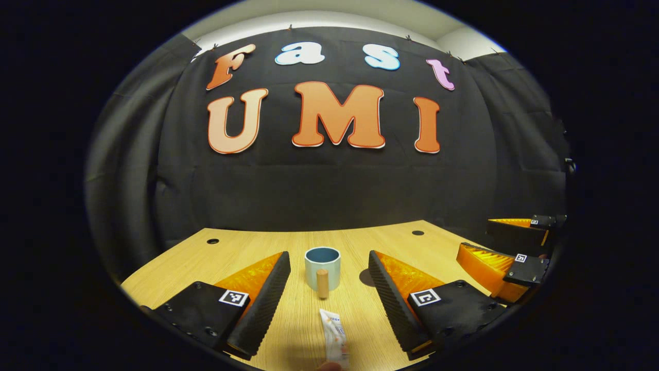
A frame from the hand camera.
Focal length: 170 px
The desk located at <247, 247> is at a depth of 53.8 cm.
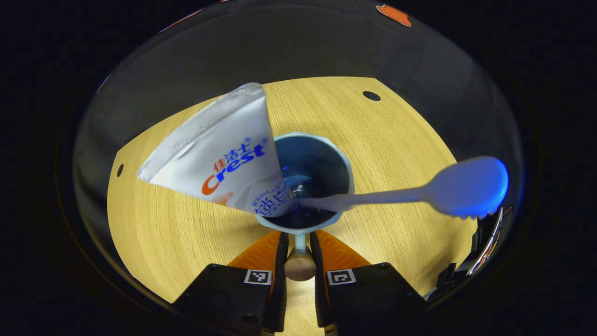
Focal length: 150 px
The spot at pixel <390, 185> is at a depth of 23.5 cm.
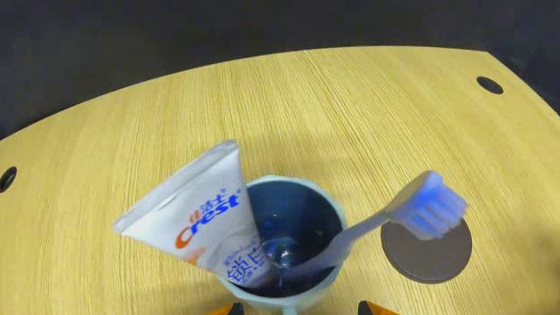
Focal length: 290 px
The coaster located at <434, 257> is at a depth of 21.2 cm.
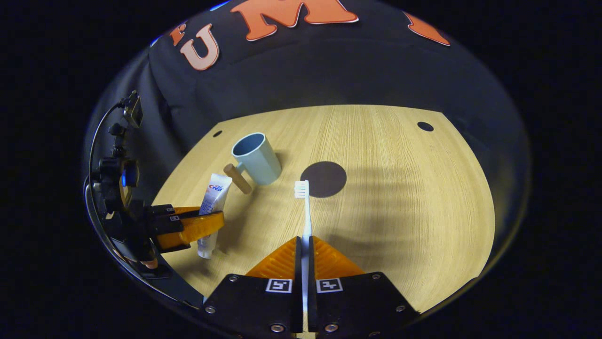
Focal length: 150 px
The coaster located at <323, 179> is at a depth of 30.1 cm.
